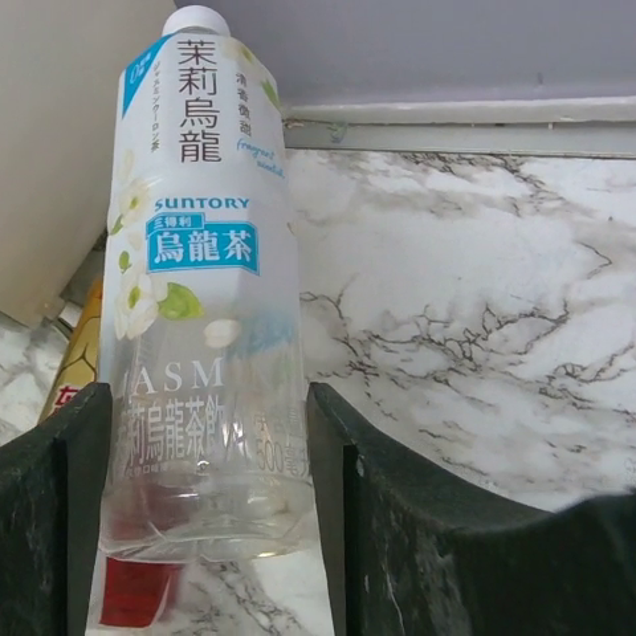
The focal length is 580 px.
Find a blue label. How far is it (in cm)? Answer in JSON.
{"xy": [194, 244], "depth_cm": 15.5}
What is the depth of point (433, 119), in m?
0.292
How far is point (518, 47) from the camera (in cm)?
25.5
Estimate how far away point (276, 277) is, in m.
0.159
